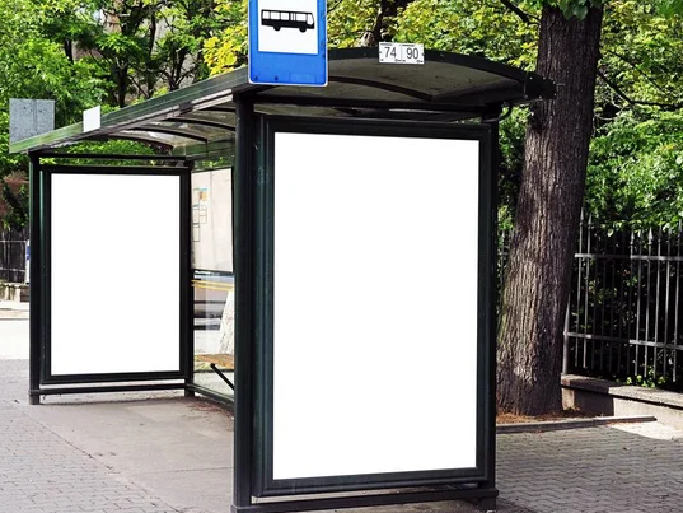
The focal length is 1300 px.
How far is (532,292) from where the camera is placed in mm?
10975

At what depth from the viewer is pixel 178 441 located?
32.5 ft

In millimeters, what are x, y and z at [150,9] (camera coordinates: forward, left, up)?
(31370, 4598, 5947)

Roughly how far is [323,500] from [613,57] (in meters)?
14.1

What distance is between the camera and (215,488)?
804cm

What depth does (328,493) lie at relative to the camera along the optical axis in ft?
23.7

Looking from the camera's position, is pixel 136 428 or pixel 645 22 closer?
pixel 136 428

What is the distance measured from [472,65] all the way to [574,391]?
17.7 ft

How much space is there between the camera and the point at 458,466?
7.35 metres

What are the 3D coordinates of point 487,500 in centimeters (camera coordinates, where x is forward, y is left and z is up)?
(746, -84, -140)

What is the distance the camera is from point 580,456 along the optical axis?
9.40m

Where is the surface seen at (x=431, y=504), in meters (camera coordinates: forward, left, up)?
(7.67, -0.53, -1.46)

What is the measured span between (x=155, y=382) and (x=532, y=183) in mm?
4033

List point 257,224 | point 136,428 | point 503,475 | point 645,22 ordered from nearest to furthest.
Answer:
point 257,224 < point 503,475 < point 136,428 < point 645,22

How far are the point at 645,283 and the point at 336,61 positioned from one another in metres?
5.43

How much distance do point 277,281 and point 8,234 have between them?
1105 inches

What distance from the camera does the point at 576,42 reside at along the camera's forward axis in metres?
10.8

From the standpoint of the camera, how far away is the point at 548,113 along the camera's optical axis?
35.5ft

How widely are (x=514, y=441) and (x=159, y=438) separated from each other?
108 inches

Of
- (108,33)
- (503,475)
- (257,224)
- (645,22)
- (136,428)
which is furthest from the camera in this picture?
(108,33)

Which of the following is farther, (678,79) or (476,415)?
(678,79)

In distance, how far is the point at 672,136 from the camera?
587 inches

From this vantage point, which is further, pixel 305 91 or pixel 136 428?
pixel 136 428
